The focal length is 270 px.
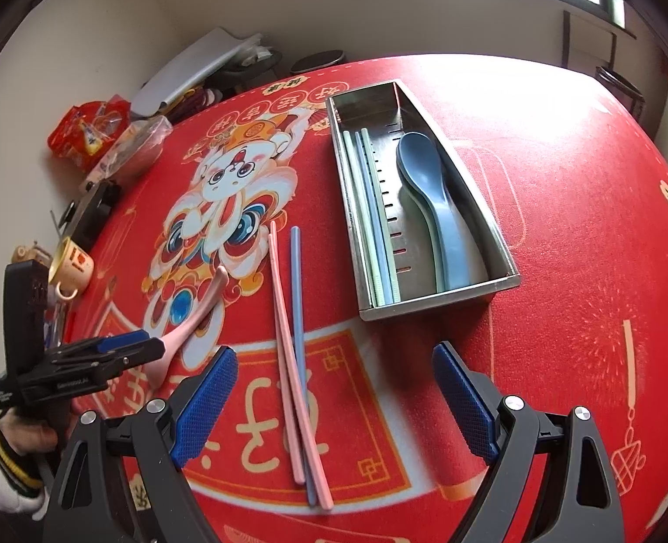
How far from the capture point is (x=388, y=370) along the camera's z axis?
0.541 feet

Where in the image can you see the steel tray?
[424, 295]

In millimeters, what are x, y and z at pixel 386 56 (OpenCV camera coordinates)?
(232, -939, 888)

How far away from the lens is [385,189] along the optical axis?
23.4 cm

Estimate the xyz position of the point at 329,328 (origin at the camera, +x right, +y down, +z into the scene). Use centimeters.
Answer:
(-0.3, 4.1, 19.0)

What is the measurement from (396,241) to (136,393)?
0.305m

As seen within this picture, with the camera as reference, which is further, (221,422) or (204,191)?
(204,191)

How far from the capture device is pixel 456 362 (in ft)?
0.305

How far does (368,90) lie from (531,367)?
0.327m

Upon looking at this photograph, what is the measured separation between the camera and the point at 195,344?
0.719 feet

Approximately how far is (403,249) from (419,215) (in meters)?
0.035

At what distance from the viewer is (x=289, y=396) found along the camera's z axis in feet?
0.555

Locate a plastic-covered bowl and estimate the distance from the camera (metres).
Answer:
(132, 151), 0.420 metres

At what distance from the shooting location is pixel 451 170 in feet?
0.616

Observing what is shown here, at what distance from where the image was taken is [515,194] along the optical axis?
194mm

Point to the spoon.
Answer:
(193, 321)

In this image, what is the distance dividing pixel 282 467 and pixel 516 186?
0.985ft

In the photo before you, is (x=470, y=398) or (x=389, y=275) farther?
(x=389, y=275)

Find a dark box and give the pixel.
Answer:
(95, 207)

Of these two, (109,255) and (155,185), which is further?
(155,185)

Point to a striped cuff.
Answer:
[14, 448]

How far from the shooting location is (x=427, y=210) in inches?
7.25

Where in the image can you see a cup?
(73, 264)
